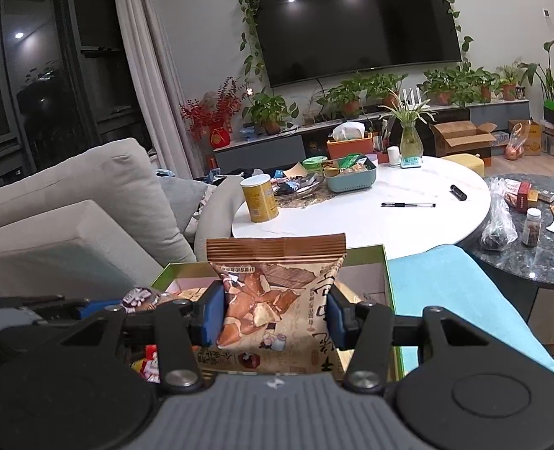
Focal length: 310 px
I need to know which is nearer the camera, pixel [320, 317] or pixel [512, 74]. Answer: pixel [320, 317]
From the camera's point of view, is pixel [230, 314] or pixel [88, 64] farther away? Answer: pixel [88, 64]
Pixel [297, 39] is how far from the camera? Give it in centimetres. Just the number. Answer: 203.1
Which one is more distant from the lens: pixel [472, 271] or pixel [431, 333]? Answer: pixel [472, 271]
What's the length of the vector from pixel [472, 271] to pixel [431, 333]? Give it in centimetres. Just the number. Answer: 32.8
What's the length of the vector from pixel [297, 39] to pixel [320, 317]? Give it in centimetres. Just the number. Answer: 237.5
